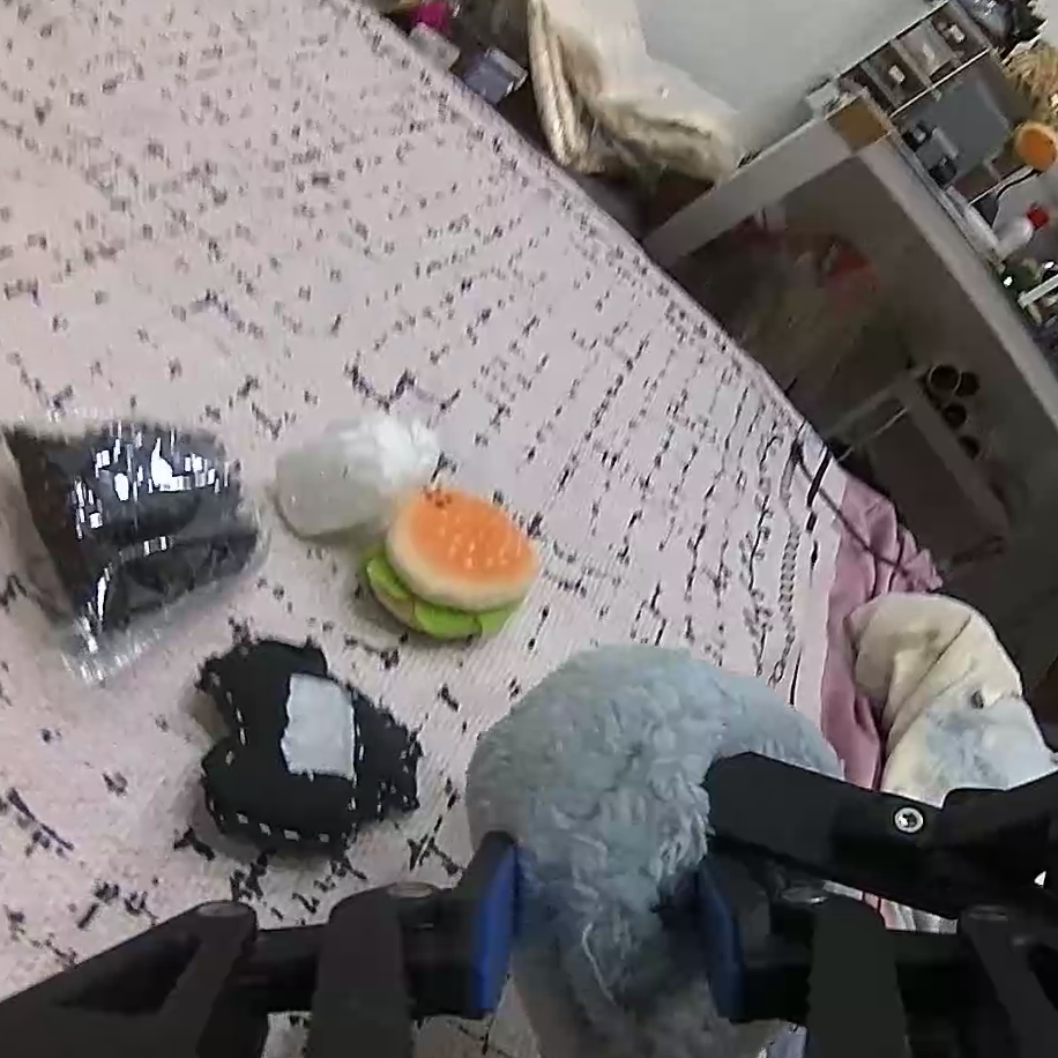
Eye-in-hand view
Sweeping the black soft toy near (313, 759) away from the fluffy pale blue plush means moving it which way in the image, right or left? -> left
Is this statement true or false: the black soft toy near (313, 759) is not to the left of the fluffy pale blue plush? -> false
